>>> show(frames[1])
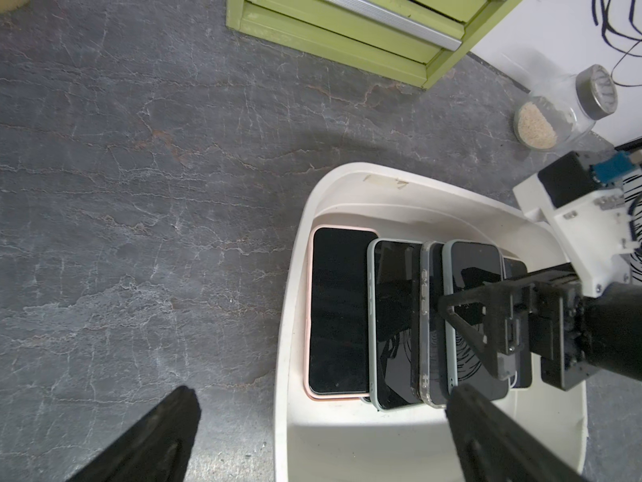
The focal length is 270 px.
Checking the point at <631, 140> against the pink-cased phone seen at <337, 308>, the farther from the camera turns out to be the point at <631, 140>.
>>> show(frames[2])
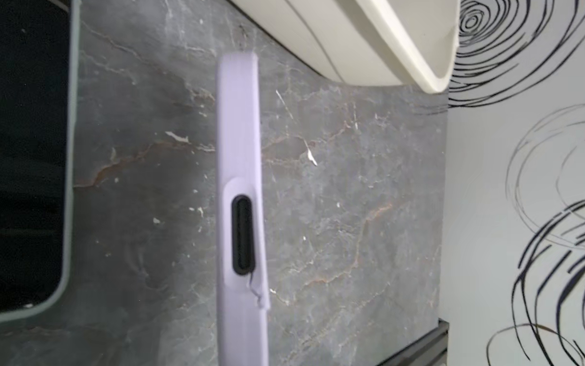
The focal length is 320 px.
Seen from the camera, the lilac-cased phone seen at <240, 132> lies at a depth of 8.6 cm.
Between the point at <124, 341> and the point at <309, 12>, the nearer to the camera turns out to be the point at <124, 341>.
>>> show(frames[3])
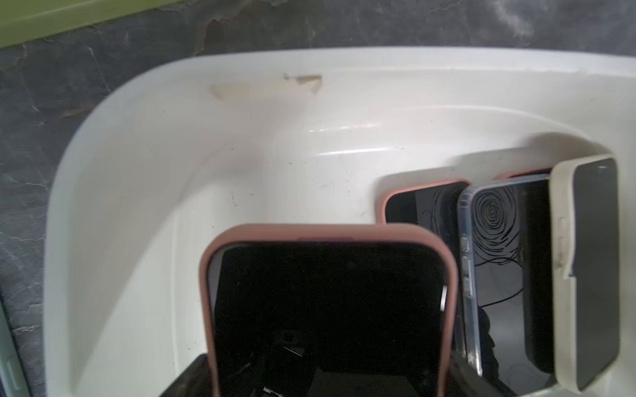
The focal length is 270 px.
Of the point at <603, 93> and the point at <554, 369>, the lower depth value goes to the point at <603, 93>.
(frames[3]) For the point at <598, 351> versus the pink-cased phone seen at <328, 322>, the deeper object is the point at <598, 351>.
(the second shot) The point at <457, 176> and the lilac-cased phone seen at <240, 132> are 63.9 cm apart.
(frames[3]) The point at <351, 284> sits 7.7 cm from the camera.
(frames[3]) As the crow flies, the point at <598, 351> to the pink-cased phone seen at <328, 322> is 23.9 cm.
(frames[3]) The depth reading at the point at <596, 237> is 18.5 cm.
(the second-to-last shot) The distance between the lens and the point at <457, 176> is 64.6 cm.
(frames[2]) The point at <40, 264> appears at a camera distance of 9.9 cm.
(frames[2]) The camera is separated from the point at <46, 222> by 10.2 cm.
